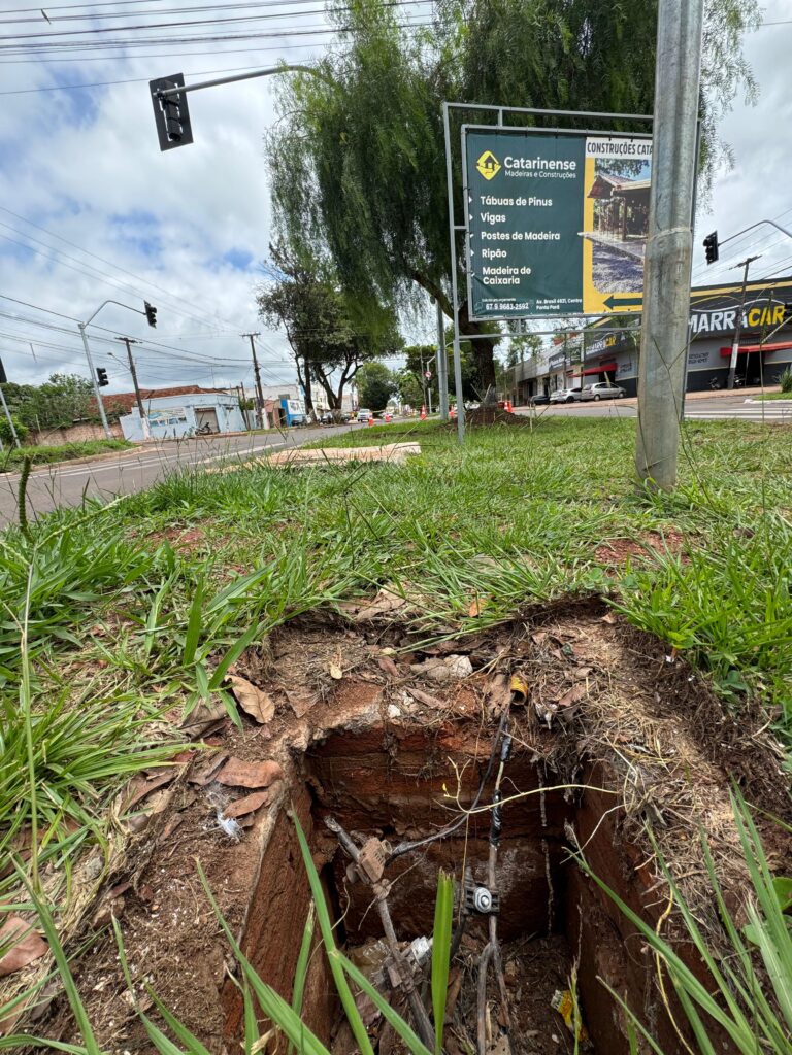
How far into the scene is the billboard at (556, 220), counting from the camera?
3.7 meters, roughly.

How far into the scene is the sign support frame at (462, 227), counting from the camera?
3.6 meters, roughly.

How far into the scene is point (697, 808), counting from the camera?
1.1 meters, roughly.

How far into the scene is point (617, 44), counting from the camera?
4.3 meters, roughly.

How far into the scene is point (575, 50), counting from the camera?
4.3 meters, roughly.

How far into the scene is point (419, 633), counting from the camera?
1.4 meters, roughly.

